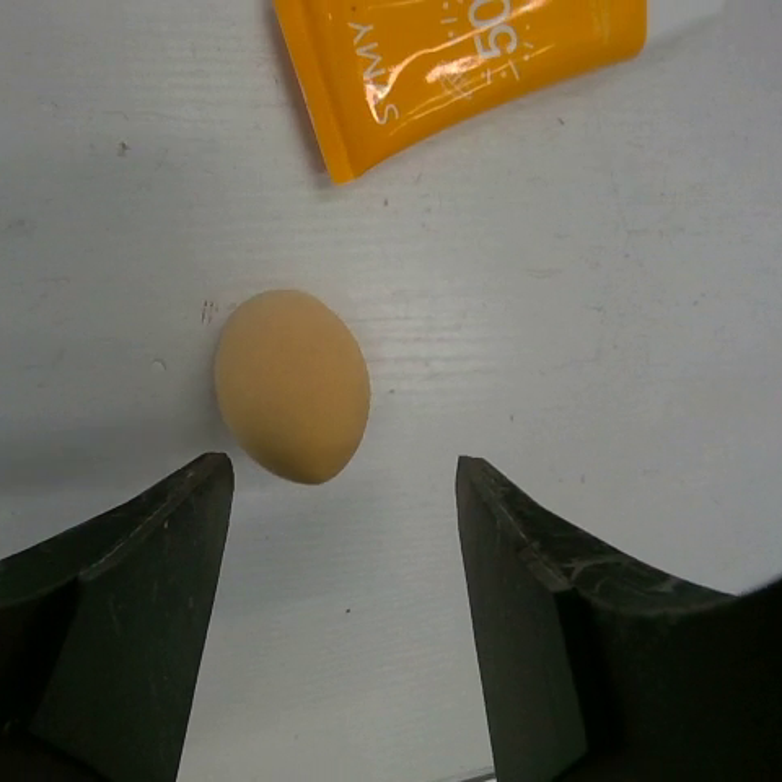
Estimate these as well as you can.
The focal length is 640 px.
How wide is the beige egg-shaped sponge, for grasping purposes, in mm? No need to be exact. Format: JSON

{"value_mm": 39}

